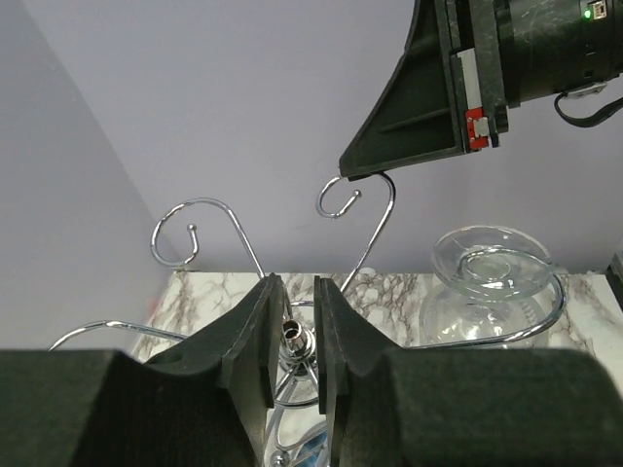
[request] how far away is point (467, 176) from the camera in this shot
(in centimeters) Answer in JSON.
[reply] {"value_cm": 52.2}
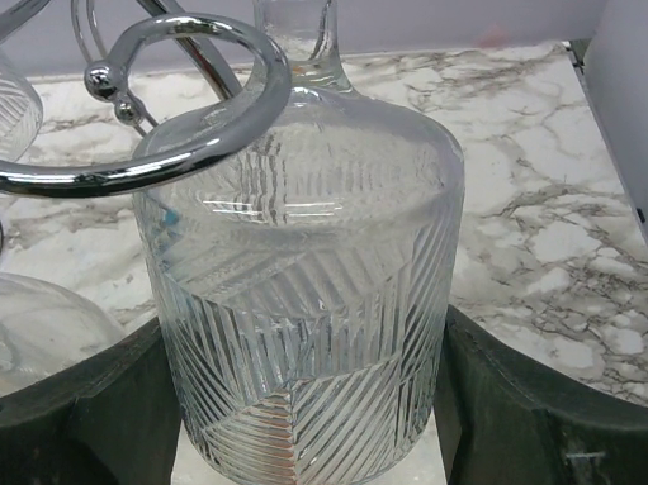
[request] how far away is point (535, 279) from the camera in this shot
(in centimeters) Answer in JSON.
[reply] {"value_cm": 41.2}
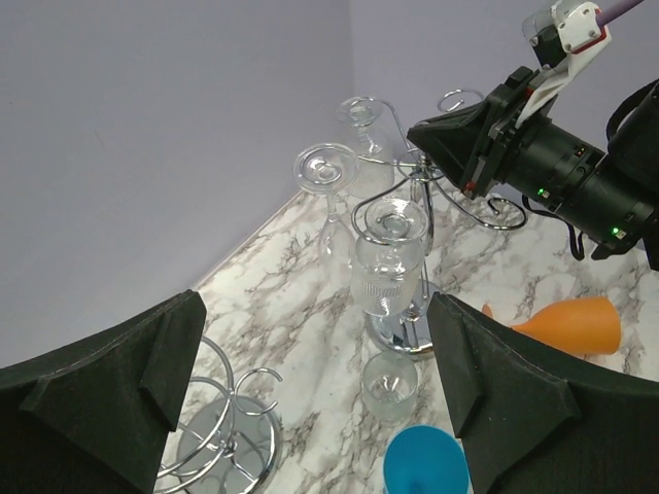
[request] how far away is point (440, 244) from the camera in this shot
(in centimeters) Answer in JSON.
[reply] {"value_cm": 76.7}
